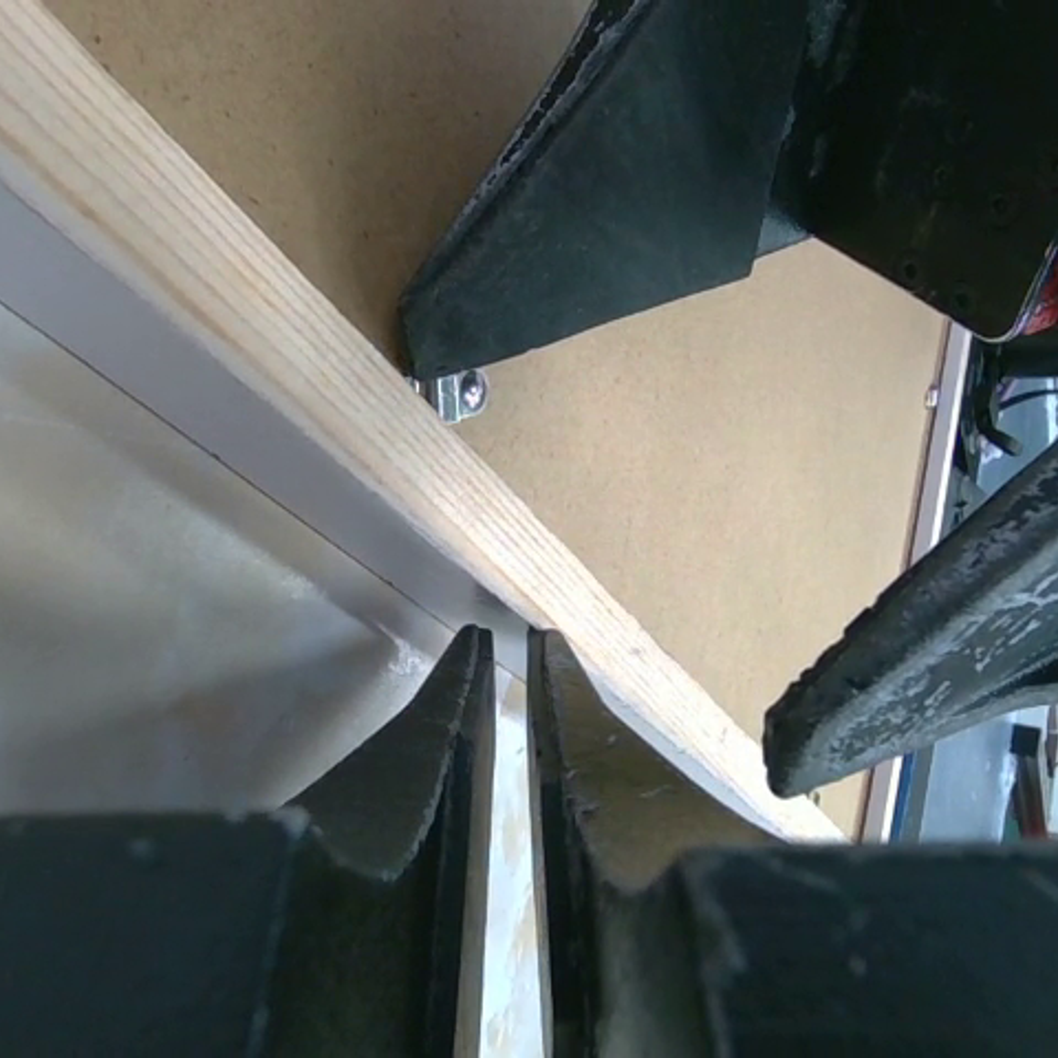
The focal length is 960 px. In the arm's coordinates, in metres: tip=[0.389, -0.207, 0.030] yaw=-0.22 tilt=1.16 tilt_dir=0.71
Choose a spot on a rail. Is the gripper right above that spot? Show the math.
Rail: pixel (221, 287)
Where the gripper would land: (509, 652)
Gap right in the image ≈ -0.061 m
Gap up in the image ≈ 0.045 m
Image right, in the arm's axes = (cos(yaw), sin(yaw)) = (cos(-0.22), sin(-0.22)) = (0.976, -0.218)
Image up, in the arm's axes = (-sin(yaw), cos(yaw)) = (0.218, 0.976)
Move = gap right * image right + gap up * image up = -0.061 * (0.976, -0.218) + 0.045 * (0.218, 0.976) = (-0.050, 0.057) m
New position = tip + move = (0.389, -0.207) + (-0.050, 0.057) = (0.339, -0.150) m
Length of the move = sqrt((-0.050)^2 + 0.057^2) = 0.076 m
Lined up (within 0.02 m)? 0.076 >= 0.02, so no
